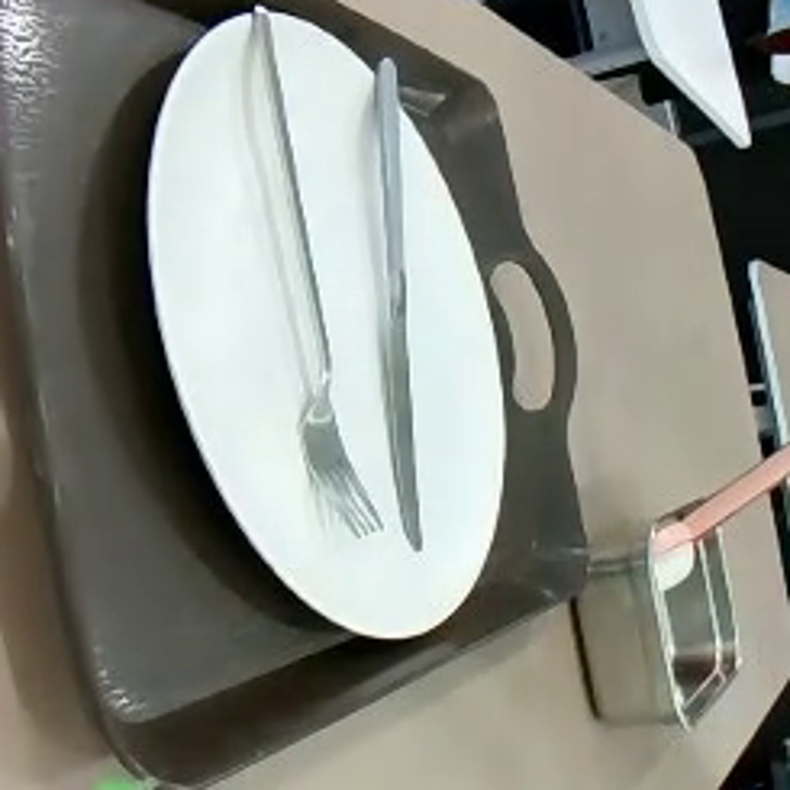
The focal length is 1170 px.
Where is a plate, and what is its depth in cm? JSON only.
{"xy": [207, 333], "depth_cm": 38.2}
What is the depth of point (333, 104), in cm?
48.1
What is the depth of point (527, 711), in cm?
60.8
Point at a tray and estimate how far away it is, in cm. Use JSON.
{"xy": [46, 172], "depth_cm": 34.1}
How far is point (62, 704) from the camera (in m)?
0.322
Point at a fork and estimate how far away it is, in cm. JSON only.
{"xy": [330, 449], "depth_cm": 44.6}
